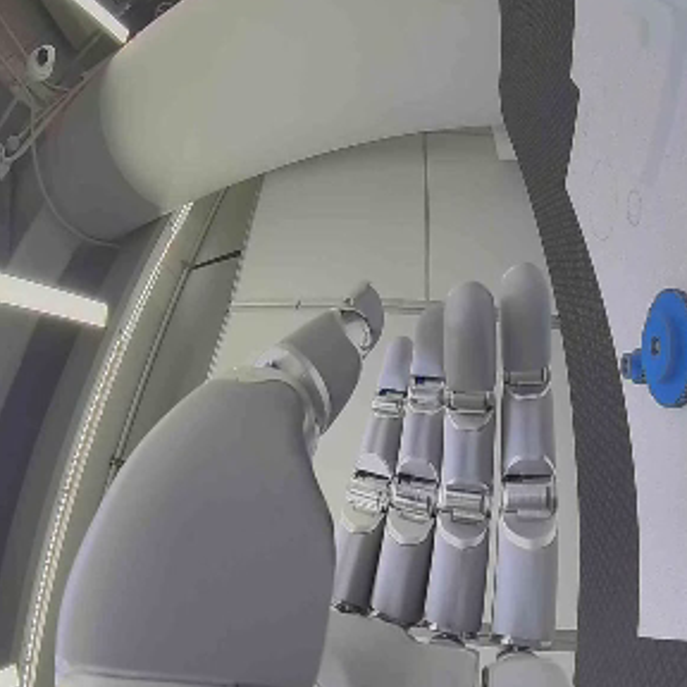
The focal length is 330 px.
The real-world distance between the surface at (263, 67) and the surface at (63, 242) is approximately 1.26 m.
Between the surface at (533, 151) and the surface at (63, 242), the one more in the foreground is the surface at (533, 151).
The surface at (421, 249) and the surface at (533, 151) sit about 0.74 m from each other.
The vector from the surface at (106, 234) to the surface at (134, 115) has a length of 0.66 m.
